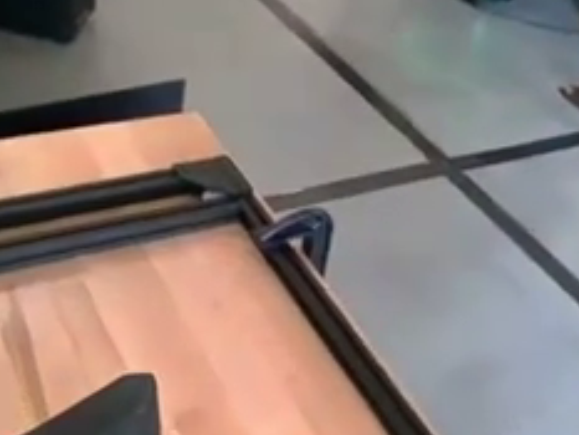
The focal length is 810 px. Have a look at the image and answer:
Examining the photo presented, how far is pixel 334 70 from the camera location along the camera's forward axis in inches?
114.68

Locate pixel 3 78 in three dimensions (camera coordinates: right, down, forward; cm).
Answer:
(-89.4, -43.2, 255.2)

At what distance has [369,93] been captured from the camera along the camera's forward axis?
2.82 metres

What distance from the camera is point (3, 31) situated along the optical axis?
9.206 feet

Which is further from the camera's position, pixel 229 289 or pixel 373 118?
pixel 373 118

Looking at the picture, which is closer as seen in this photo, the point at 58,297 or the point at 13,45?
the point at 58,297

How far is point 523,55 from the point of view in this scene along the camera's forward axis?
320.4cm

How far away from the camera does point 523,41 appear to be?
3306mm

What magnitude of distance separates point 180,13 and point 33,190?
245.3cm

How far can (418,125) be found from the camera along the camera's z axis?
2691 millimetres

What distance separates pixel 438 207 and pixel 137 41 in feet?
4.12

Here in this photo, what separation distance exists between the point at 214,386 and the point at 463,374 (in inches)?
51.01

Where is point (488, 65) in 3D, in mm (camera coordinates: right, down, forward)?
(758, -572, 3109)

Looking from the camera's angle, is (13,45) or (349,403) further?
(13,45)

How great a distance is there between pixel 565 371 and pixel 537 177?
0.82 meters

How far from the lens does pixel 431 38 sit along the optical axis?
3221mm

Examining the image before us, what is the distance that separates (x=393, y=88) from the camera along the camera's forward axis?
2871 millimetres

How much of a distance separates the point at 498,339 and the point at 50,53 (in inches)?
68.54

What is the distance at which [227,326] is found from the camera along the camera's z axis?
26.78 inches

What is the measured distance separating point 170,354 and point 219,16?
2635 mm

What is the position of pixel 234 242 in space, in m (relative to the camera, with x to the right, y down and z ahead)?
(-0.052, 0.024, 0.768)
